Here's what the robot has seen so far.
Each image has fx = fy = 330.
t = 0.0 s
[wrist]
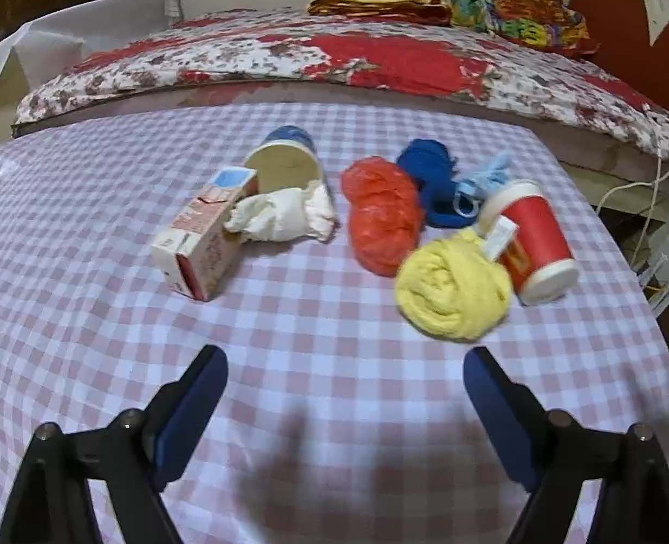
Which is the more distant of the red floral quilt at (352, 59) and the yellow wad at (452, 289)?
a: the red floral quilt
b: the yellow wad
a: the red floral quilt

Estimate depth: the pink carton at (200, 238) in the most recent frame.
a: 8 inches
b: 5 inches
a: 8 inches

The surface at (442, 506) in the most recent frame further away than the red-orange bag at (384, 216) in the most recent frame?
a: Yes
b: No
b: No

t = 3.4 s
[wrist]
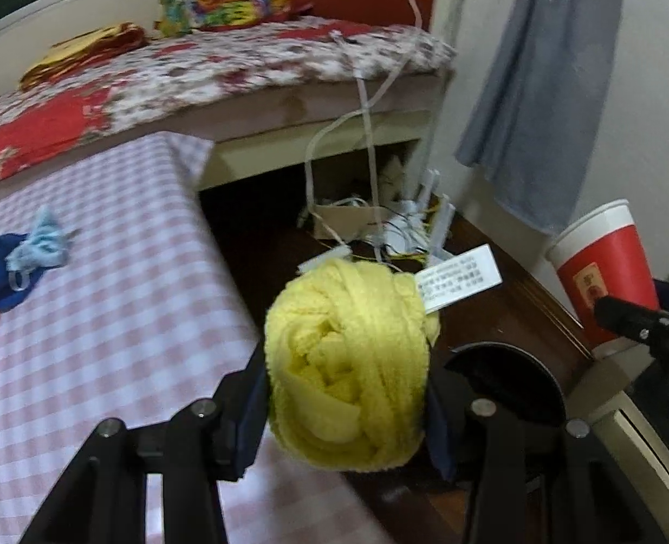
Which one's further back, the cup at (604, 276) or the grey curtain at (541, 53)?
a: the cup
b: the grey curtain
b: the grey curtain

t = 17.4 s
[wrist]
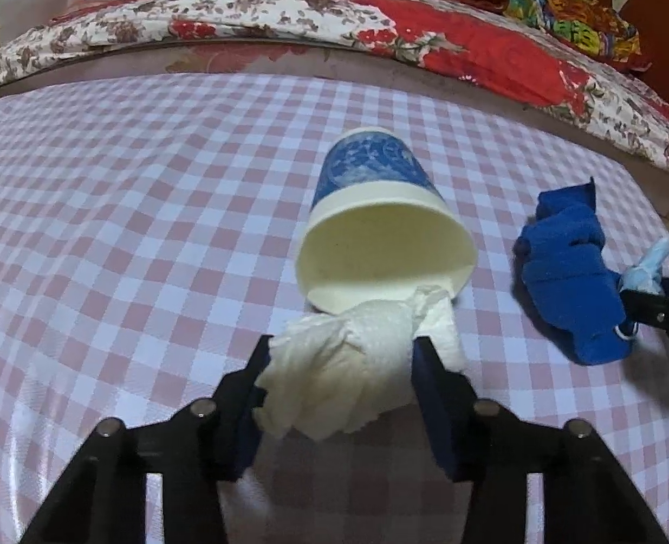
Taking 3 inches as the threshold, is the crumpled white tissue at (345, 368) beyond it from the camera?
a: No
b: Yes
b: Yes

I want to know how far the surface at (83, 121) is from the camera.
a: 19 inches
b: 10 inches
b: 10 inches

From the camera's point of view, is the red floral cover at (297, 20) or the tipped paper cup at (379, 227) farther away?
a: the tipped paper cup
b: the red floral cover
b: the red floral cover

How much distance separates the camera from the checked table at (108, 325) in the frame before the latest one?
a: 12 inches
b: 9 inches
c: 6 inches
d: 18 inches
b: 9 inches

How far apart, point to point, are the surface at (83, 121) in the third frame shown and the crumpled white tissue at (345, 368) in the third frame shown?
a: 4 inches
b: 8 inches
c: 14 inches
c: 14 inches

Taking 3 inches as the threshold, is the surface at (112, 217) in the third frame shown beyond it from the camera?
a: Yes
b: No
a: Yes

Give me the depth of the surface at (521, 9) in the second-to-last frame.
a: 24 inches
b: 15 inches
b: 15 inches

